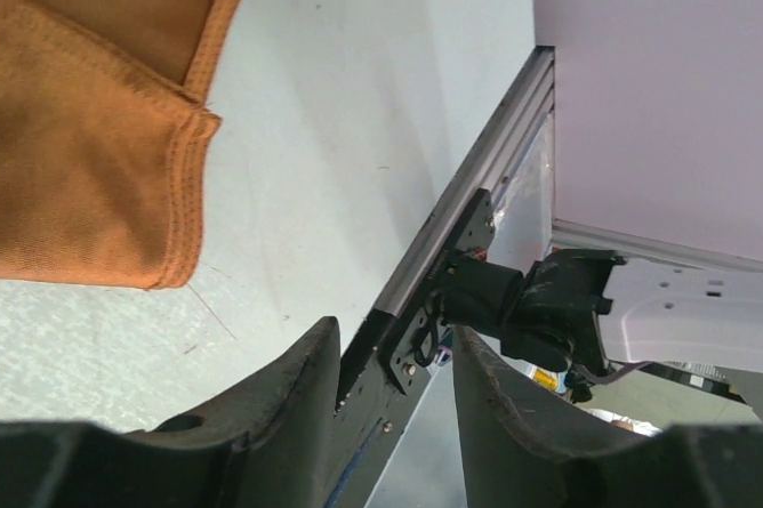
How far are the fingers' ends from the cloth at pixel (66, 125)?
Roughly 12.2cm
